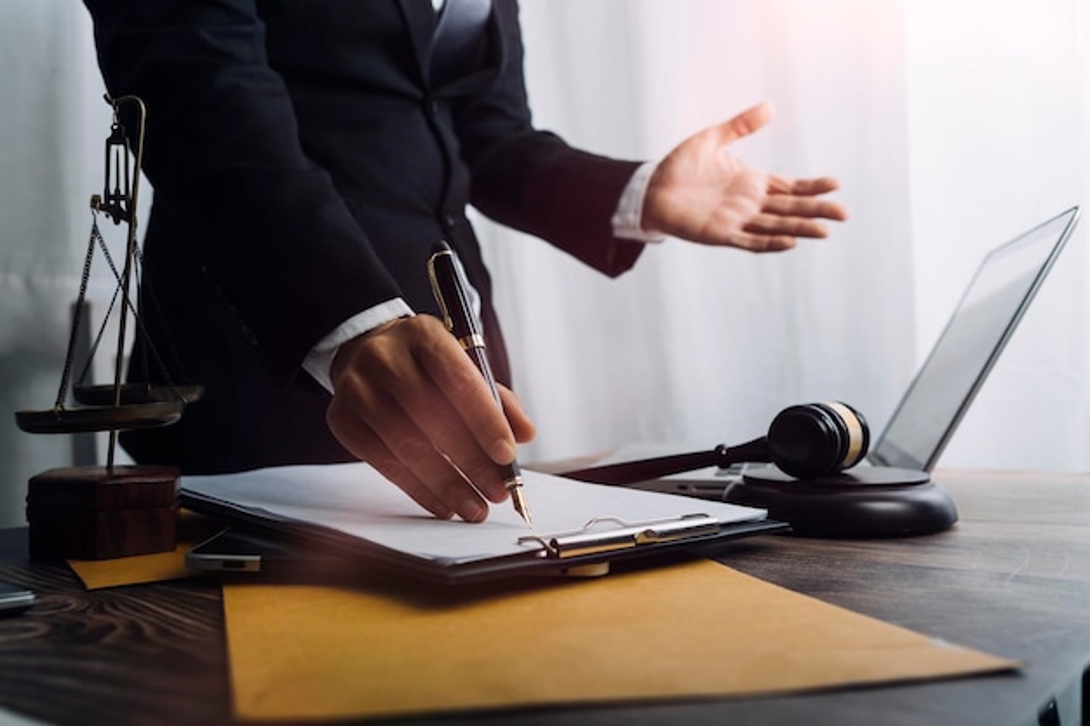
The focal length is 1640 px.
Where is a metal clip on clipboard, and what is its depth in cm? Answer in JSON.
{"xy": [624, 535], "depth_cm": 71.1}
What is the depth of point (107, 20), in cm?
98.0
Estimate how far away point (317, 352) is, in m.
0.878
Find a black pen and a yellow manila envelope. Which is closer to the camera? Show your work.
Black pen: pixel (470, 340), depth ≈ 80.9 cm
Yellow manila envelope: pixel (558, 645), depth ≈ 59.8 cm
Comparison: 59.8 < 80.9
Closer to the camera: yellow manila envelope
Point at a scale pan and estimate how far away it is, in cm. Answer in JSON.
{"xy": [100, 418], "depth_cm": 77.0}
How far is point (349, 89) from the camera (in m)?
1.176
